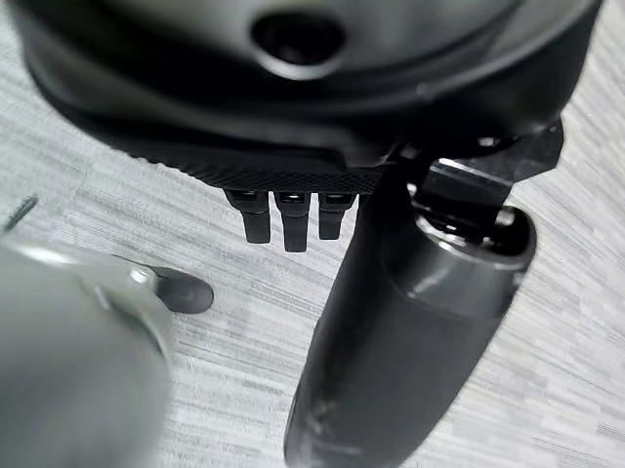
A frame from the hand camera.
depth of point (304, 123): 0.06 m
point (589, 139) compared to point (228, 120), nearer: Point (228, 120)
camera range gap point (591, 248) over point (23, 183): 0.60 m
